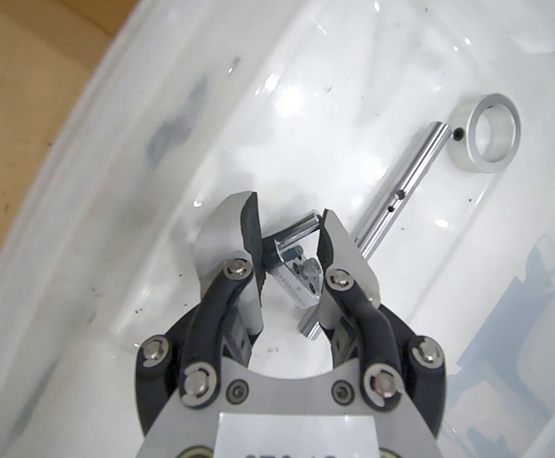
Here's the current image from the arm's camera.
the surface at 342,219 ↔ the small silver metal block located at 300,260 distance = 1.5 in
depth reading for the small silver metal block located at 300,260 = 5.3 in
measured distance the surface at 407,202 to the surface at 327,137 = 2.7 in
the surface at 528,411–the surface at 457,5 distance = 17.0 in
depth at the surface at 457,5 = 5.2 in
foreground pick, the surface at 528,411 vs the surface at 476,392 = The surface at 476,392
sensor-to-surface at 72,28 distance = 3.9 in
